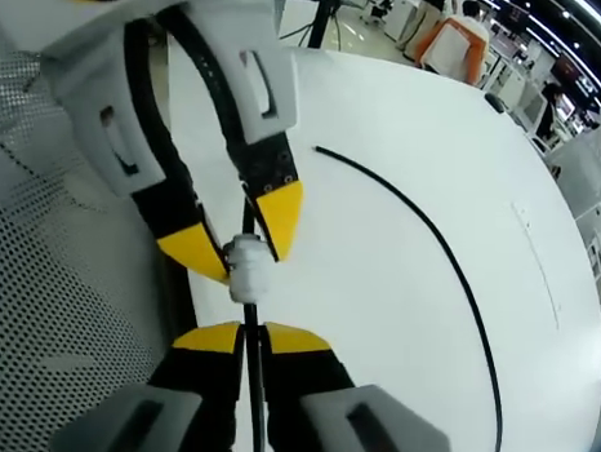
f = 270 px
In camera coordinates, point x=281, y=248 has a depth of 12.8 cm.
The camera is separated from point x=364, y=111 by 40.3 cm.
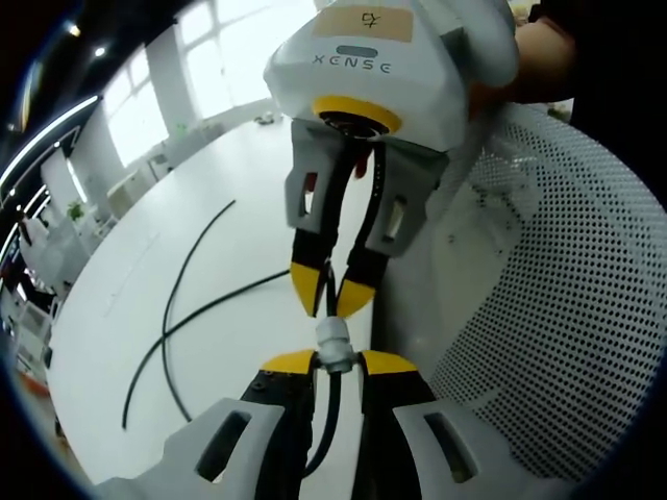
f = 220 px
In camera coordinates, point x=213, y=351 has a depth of 22.5 cm.
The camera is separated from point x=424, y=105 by 4.1 cm.
